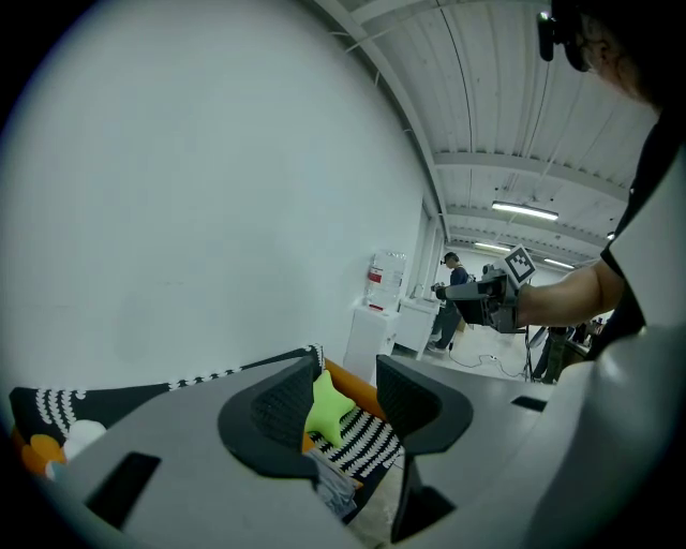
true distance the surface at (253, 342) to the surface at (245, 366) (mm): 119
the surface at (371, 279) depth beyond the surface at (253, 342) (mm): 541
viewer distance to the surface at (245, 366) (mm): 611
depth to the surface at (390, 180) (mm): 1302
